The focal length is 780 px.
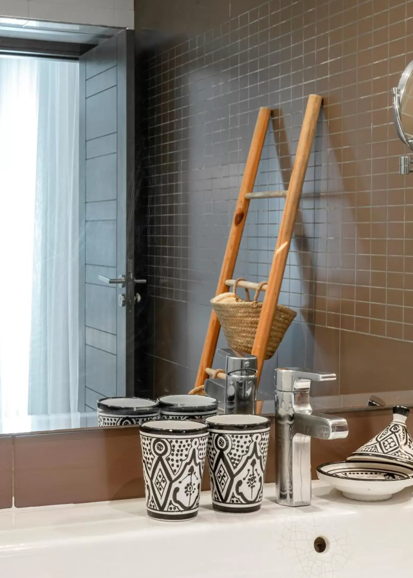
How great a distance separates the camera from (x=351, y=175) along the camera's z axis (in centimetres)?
153

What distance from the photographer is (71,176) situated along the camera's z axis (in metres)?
1.27

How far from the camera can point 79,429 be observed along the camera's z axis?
1219mm

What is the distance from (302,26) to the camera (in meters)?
1.50

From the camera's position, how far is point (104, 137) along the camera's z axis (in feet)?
4.28

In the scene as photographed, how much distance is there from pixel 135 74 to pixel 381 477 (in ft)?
2.57

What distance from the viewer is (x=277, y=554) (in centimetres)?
108

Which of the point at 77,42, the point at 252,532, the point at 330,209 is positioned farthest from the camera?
the point at 330,209

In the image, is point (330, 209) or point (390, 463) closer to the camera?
point (390, 463)

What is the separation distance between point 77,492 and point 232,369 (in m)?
0.32

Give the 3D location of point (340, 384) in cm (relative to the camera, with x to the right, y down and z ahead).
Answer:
(26, 18, 150)

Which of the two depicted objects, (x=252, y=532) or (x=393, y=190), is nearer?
(x=252, y=532)

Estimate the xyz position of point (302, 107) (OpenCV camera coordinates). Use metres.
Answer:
(0.19, -0.35, 1.50)

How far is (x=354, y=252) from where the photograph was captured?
1.52 meters

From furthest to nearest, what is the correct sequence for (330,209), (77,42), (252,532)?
1. (330,209)
2. (77,42)
3. (252,532)

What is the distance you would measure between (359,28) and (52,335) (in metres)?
0.84

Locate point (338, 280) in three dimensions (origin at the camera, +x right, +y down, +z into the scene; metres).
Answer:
(0.26, -0.02, 1.52)

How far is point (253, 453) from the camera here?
44.5 inches

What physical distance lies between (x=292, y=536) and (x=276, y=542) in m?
0.03

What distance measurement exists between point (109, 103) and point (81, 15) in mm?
149

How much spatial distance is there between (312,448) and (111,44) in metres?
0.76

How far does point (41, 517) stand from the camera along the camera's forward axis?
3.65 feet

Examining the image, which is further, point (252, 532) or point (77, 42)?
point (77, 42)
